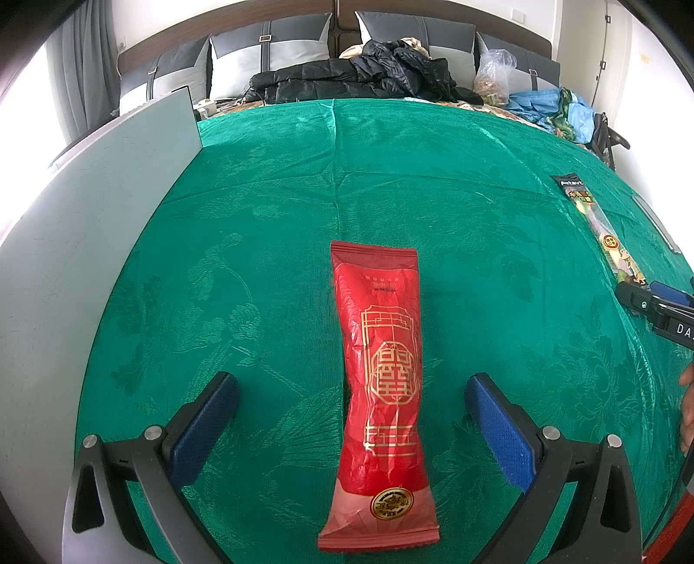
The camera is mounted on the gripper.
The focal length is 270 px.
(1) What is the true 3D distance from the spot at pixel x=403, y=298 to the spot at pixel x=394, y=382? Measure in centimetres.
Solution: 3.7 cm or so.
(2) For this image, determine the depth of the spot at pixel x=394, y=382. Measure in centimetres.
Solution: Estimated at 8.7 cm.
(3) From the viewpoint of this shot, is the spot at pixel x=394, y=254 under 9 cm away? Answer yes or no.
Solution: no
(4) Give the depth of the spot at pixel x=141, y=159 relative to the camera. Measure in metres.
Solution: Estimated at 0.167 m.
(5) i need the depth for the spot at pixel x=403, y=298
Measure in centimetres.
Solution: About 11.0 cm.
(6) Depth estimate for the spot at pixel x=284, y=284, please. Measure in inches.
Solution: Roughly 5.8 in from the viewpoint.
